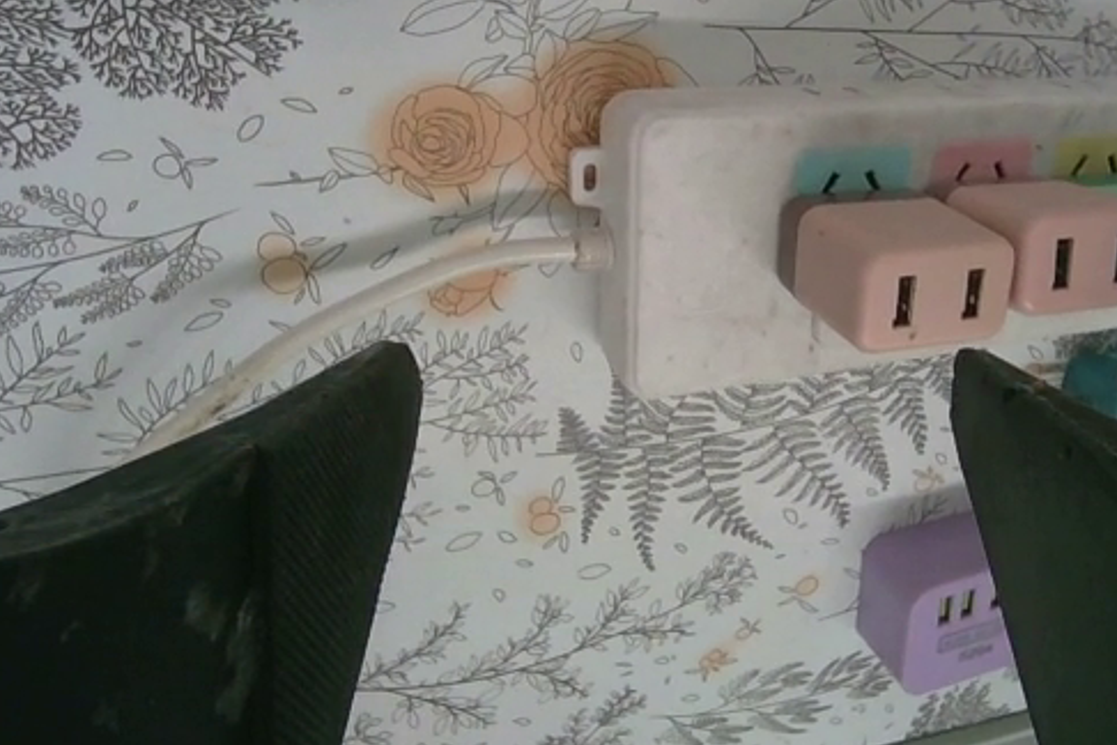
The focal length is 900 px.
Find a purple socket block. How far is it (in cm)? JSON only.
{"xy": [929, 617], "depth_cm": 30.7}
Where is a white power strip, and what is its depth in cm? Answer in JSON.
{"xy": [690, 173], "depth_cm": 22.1}
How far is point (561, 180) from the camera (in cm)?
24.3
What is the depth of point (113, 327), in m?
0.216
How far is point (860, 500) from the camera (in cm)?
32.0
